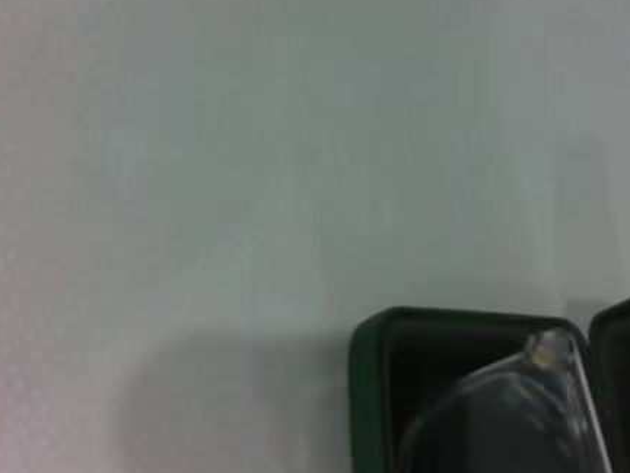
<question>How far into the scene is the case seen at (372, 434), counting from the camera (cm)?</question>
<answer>20.6</answer>
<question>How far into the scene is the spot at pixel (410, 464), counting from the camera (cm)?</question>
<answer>20.8</answer>
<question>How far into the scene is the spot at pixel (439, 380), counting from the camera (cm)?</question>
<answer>21.7</answer>
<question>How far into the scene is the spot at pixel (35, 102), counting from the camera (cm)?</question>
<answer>20.0</answer>
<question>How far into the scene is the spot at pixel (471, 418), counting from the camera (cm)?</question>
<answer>21.6</answer>
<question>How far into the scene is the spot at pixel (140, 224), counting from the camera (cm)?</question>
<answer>20.4</answer>
